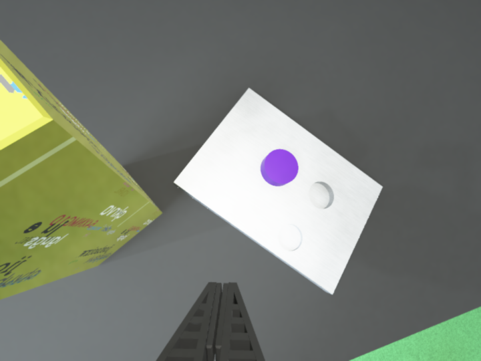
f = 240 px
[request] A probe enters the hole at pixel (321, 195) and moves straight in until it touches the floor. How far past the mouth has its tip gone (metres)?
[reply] 0.01
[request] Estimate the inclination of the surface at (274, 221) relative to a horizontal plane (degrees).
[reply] 0
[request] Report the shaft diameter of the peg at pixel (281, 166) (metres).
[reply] 0.04
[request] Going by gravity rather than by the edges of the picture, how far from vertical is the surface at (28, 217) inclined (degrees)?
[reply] 0
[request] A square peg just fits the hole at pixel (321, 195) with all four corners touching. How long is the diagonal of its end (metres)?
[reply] 0.03
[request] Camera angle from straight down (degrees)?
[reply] 17
